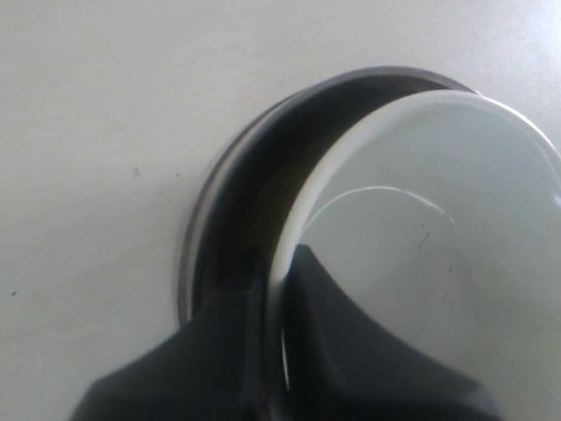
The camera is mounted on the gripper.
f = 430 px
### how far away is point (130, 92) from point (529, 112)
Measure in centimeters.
22.7 cm

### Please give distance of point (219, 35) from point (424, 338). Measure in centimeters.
16.6 cm

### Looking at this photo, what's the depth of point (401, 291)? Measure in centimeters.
19.1 cm

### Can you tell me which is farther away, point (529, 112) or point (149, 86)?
point (529, 112)

